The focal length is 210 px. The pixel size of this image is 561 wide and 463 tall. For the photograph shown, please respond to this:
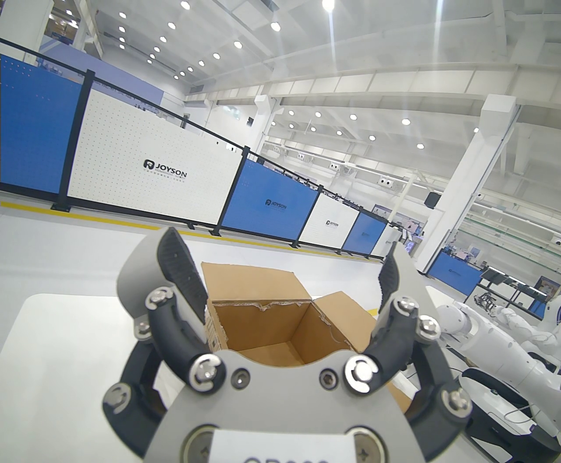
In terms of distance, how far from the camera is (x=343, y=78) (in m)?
7.36

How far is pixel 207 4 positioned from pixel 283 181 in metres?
8.05

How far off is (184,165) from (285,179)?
4.567 feet

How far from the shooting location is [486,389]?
1.33 m

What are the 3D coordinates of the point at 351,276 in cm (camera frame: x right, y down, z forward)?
(112.8, 77.6, 360.1)

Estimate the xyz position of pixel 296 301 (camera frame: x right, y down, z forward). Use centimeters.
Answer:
(2.8, 19.4, 57.8)

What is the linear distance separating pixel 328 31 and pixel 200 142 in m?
6.95

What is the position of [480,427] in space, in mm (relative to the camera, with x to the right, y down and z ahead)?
(1280, 1301, 1179)

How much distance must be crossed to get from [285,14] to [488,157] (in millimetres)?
7352

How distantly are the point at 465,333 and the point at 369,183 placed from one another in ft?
29.46

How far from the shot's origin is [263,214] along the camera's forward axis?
3.16 m

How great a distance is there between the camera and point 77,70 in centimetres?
145.2

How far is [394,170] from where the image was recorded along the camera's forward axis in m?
8.30

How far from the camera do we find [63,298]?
44.1 centimetres

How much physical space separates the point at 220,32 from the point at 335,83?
466.0 centimetres

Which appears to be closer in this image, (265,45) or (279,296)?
(279,296)

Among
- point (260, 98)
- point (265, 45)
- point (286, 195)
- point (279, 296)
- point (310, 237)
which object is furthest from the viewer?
point (260, 98)

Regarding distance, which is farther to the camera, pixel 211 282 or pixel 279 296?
pixel 279 296

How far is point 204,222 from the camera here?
266.7cm

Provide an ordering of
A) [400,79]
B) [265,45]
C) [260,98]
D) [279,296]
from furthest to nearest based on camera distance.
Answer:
[260,98] → [265,45] → [400,79] → [279,296]

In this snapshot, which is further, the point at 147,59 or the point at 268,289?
the point at 147,59

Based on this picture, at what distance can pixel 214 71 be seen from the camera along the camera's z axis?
30.450 ft

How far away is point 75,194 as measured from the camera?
1796mm
